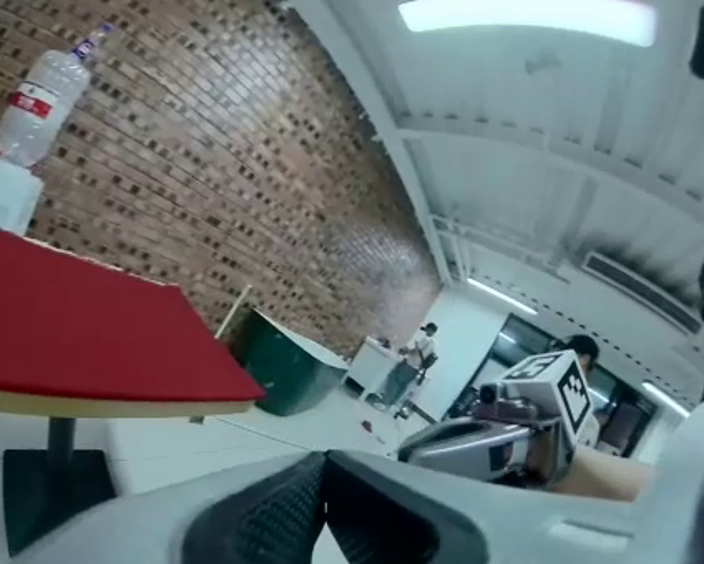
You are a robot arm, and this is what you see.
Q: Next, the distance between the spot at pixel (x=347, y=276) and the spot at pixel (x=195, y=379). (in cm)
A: 227.1 cm
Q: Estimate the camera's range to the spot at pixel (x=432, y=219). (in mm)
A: 3461 mm
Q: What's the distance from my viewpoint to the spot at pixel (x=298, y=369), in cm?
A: 162.4 cm
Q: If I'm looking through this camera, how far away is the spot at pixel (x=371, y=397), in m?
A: 3.232 m
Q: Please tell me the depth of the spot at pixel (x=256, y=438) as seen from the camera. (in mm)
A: 1293 mm
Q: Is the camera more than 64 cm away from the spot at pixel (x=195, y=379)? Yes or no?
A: no
